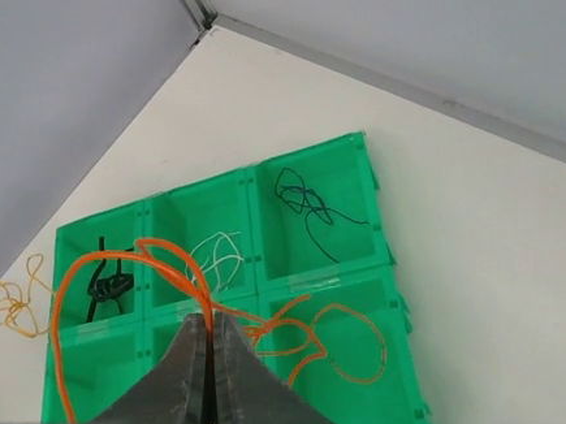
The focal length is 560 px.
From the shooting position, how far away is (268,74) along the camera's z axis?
0.75 meters

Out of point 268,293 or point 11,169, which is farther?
point 11,169

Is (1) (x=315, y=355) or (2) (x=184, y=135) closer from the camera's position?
(1) (x=315, y=355)

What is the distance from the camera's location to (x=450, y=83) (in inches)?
24.64

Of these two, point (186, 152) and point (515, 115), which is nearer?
point (515, 115)

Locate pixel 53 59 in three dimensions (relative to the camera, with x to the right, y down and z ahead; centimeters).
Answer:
(-30.8, -20.6, 73.9)

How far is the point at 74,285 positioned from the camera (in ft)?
2.06

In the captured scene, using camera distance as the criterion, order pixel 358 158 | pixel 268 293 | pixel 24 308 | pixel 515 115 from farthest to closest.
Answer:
1. pixel 24 308
2. pixel 515 115
3. pixel 358 158
4. pixel 268 293

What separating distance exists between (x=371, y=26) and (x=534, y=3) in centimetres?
19.7

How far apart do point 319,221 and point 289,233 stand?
3.4cm

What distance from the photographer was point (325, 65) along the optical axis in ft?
2.37

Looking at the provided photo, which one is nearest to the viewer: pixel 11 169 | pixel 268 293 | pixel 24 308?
pixel 268 293

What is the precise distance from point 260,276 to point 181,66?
41.9 centimetres

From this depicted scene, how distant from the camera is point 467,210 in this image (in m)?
0.57

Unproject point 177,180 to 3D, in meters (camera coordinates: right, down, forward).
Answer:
(-0.136, -0.040, 0.715)

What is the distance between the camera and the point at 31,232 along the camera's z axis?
82.3 centimetres

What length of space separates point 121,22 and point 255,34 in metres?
0.19

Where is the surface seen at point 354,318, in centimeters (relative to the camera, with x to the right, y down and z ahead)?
(6.7, 10.3, 54.8)

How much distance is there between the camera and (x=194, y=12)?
847 mm

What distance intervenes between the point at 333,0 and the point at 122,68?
0.34m

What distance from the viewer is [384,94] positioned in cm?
67.0

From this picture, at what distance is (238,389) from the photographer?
0.09 m

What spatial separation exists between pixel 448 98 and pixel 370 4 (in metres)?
0.13
